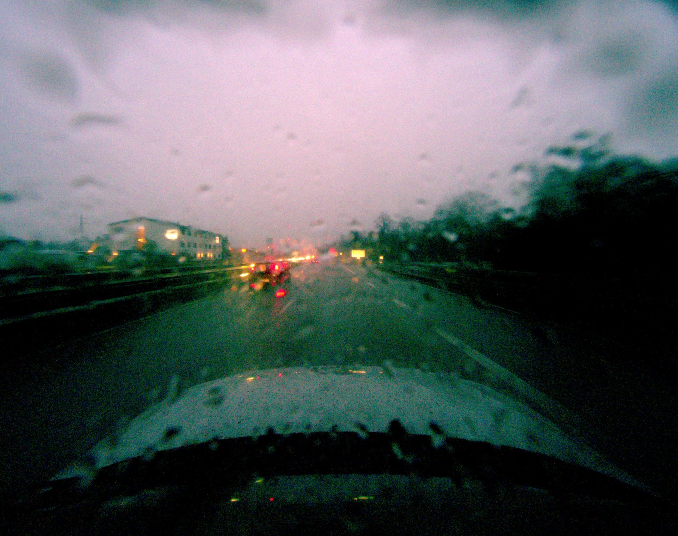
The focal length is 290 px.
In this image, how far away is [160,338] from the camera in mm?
5784

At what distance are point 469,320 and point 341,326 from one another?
325 cm

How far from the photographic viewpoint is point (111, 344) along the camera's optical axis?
17.6 feet

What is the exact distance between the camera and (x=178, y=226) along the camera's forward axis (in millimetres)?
67051

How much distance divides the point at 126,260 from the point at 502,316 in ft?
168

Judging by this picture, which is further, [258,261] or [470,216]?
[470,216]

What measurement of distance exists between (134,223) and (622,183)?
80.8m

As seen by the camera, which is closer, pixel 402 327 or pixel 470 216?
pixel 402 327

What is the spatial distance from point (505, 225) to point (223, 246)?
4675cm

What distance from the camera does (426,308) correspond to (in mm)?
8672

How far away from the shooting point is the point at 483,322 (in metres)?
7.14

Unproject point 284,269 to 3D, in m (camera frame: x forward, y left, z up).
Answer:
(12.80, 2.42, -0.06)

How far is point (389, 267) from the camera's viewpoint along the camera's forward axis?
235ft

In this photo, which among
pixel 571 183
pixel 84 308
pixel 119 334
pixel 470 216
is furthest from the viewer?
pixel 470 216

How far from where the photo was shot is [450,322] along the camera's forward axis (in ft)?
23.3

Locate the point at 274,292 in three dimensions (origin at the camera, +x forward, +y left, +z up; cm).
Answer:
(1249, 279, -101)

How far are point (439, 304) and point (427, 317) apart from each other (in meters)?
2.22

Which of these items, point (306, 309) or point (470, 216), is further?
point (470, 216)

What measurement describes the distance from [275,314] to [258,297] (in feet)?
15.9

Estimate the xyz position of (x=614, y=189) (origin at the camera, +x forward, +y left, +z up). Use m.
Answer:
(18.17, -16.87, 4.77)

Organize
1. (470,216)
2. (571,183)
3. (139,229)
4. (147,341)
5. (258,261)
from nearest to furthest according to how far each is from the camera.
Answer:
(147,341) < (258,261) < (571,183) < (470,216) < (139,229)

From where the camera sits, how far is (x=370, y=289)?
219ft

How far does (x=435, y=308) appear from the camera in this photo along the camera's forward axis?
8.78 metres
